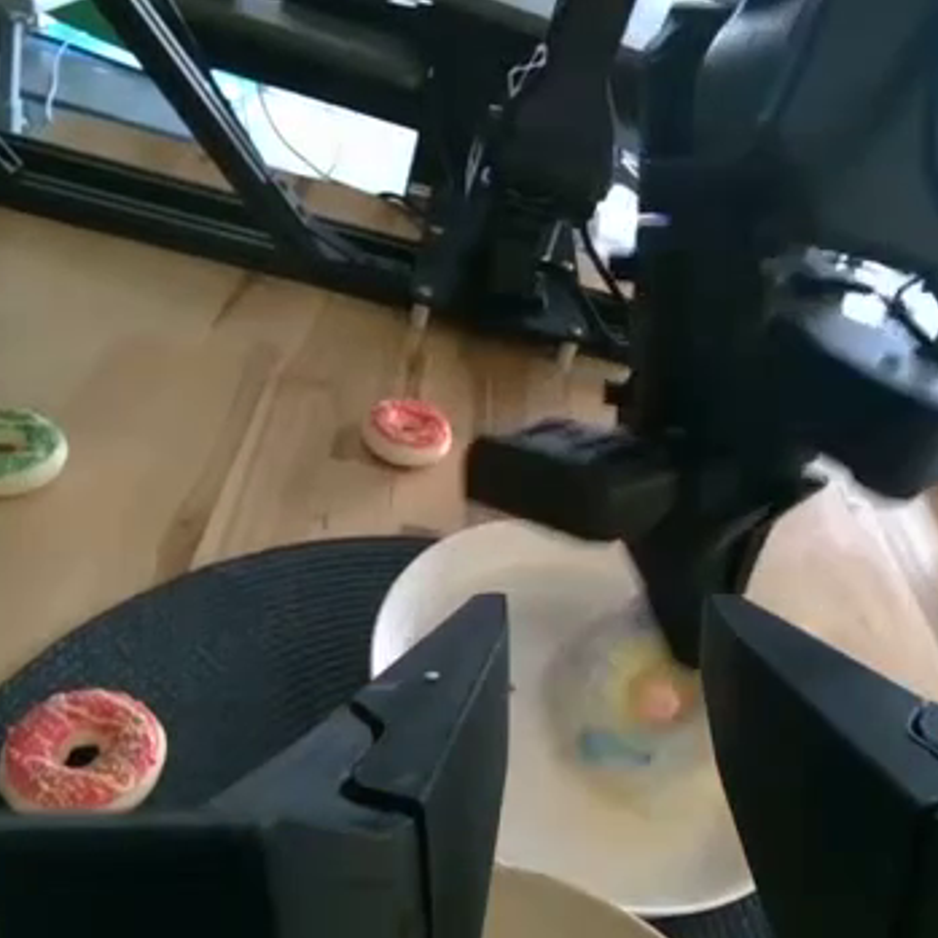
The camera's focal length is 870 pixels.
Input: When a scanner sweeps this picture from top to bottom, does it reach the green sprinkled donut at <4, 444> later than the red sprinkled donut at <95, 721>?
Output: no
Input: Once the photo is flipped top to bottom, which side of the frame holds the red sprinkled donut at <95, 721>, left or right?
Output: left
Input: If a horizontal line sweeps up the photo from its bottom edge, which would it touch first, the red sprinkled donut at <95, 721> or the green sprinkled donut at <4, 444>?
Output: the red sprinkled donut
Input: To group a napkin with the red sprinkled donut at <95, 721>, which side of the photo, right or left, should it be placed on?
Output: left
